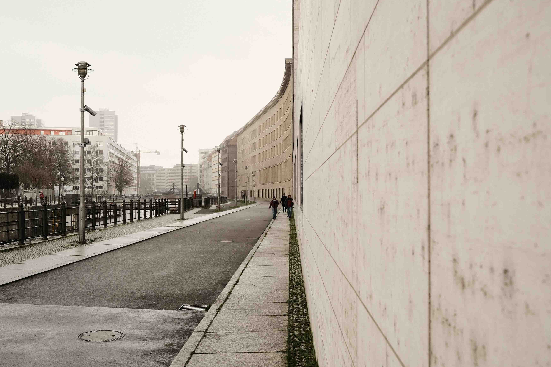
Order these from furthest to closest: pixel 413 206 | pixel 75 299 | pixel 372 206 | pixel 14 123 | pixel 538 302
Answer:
pixel 14 123, pixel 75 299, pixel 372 206, pixel 413 206, pixel 538 302

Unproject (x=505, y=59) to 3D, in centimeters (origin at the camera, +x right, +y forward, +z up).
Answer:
(34, 72, 18)

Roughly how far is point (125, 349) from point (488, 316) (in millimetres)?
6013

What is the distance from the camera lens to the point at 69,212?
70.4 ft

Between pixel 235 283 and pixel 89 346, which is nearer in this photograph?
pixel 89 346

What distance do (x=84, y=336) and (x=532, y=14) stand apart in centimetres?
690

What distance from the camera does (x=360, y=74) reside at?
1930 millimetres

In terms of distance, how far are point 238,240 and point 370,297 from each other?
58.9ft

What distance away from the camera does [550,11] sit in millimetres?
597

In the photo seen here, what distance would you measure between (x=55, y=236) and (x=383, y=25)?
20.7m

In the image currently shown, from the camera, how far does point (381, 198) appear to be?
1538 mm

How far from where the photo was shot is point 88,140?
1998 centimetres

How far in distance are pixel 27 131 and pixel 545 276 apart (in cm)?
8684

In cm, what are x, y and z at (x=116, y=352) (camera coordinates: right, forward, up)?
(-192, 588, -204)

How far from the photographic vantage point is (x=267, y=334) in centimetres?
625

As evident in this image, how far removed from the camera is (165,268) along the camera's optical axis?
12.5 m

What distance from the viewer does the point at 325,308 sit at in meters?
3.63

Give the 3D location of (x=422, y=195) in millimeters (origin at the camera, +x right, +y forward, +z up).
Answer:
(334, 1105, -28)

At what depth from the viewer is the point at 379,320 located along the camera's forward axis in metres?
1.56

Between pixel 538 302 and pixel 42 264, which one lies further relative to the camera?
pixel 42 264

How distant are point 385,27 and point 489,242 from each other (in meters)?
0.87

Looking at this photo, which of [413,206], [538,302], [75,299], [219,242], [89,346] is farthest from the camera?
[219,242]
